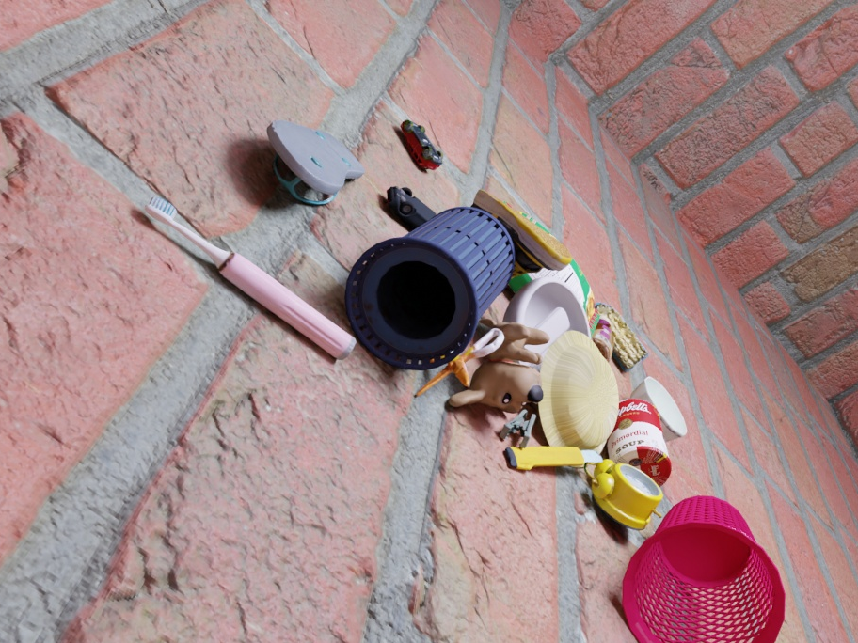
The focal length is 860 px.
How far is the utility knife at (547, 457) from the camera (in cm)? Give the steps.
Edges: (505, 459), (601, 456)
True size across the view ≈ 11.9 cm
Size in the image = sqrt((601 - 505)^2 + (459 - 456)^2) = 96 px
Depth = focal length * true size / size in the image = 860 * 11.9 / 96 = 106.6 cm
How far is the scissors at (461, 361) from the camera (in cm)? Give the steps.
Edges: (419, 396), (495, 328)
True size across the view ≈ 11.3 cm
Size in the image = sqrt((495 - 419)^2 + (396 - 328)^2) = 102 px
Depth = focal length * true size / size in the image = 860 * 11.3 / 102 = 95.3 cm
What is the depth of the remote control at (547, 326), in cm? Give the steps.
Edges: (565, 310), (521, 365)
True size across the view ≈ 9.0 cm
Size in the image = sqrt((565 - 521)^2 + (365 - 310)^2) = 70 px
Depth = focal length * true size / size in the image = 860 * 9.0 / 70 = 110.6 cm
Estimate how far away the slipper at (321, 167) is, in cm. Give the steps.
Edges: (273, 121), (336, 194)
True size across the view ≈ 11.1 cm
Size in the image = sqrt((336 - 273)^2 + (194 - 121)^2) = 96 px
Depth = focal length * true size / size in the image = 860 * 11.1 / 96 = 99.4 cm
